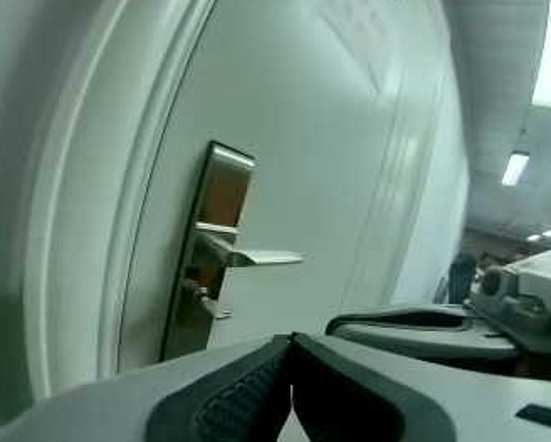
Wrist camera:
At what distance from the camera does the key at pixel (210,308) appear? Use a full sentence.
=> The distance between the camera and the key at pixel (210,308) comes out to 0.332m.
Does the camera see the spot at (383,389) at a greater distance than the spot at (172,323)? Yes or no?
=> No
Estimate the camera's range to the spot at (283,301). Tell me briefly.
=> The spot at (283,301) appears at a camera distance of 0.490m.
How far does the camera sit from the spot at (219,84)? Use a full sentence.
=> The distance between the camera and the spot at (219,84) comes out to 0.283m.
Please tell me the depth of the spot at (417,172) as seen from the camera. Tell me briefly.
=> The spot at (417,172) appears at a camera distance of 0.906m.
So how far away from us is the spot at (106,121) in this picture? Tell me briefly.
=> The spot at (106,121) is at a depth of 0.196m.
